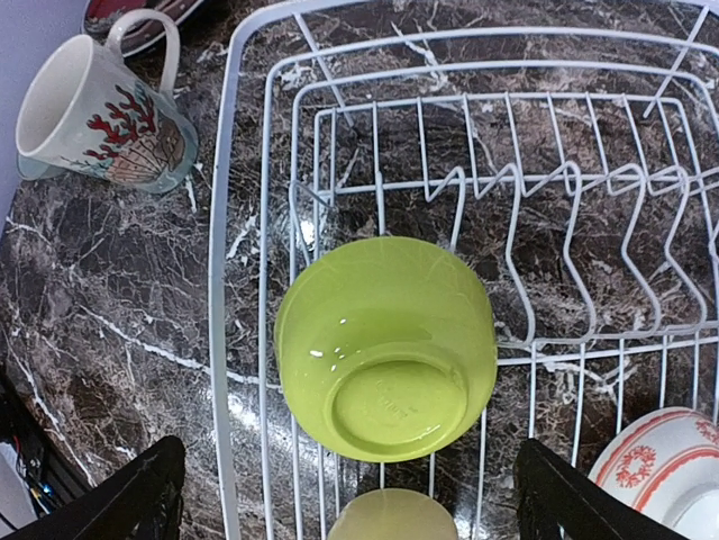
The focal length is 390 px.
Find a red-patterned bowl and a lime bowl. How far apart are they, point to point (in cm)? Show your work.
Red-patterned bowl: pixel (660, 466), depth ≈ 14.2 cm
Lime bowl: pixel (385, 345), depth ≈ 13.8 cm
Gap across the image ≈ 17.3 cm
Depth gap = 14.2 - 13.8 = 0.4 cm
Total distance = sqrt(gap across the image^2 + depth gap^2) = sqrt(17.3^2 + 0.4^2) = 17.3 cm
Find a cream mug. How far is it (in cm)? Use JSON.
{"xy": [91, 118], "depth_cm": 19.3}
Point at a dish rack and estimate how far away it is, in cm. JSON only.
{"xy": [537, 140], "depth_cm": 23.8}
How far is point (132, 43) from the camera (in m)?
0.30
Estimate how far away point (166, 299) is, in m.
0.30
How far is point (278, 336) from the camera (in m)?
0.17
